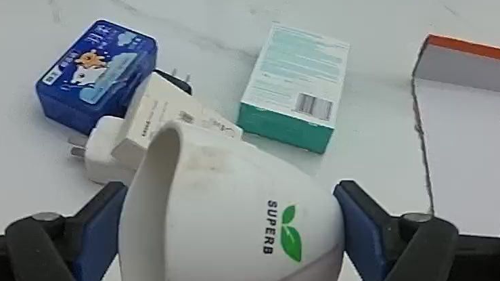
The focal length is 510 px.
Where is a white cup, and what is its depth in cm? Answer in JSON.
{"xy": [228, 237], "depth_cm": 11.1}
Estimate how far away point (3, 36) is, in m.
0.42
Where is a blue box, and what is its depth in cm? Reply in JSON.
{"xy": [93, 81], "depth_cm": 35.4}
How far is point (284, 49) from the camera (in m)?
0.40
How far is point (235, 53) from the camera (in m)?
0.44
